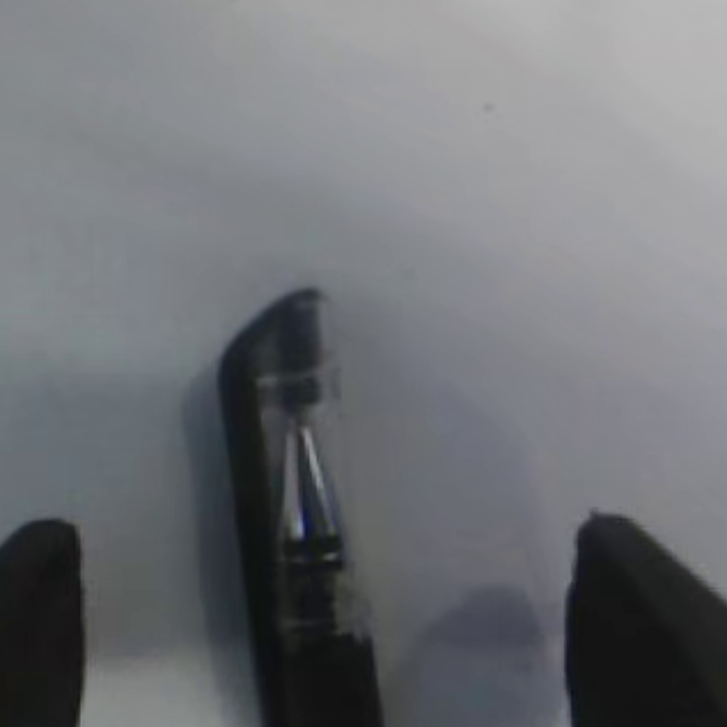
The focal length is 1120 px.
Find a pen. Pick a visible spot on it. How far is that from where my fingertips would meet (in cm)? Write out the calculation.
Where the fingertips would meet: pixel (327, 602), depth ≈ 12.0 cm
Pen: pixel (276, 374), depth ≈ 12.1 cm
Ahead = object depth - fingertip depth = 12.1 - 12.0 = 0.1 cm
Right of the fingertips ≈ -0.6 cm
Down from the fingertips ≈ -2.4 cm
Total distance = √(ahead² + right² + down²) = √(0.1² + (-0.6)² + (-2.4)²) = 2.5 cm
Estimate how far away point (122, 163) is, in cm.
12.7
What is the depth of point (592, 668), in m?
0.111
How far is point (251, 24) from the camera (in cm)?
12.9
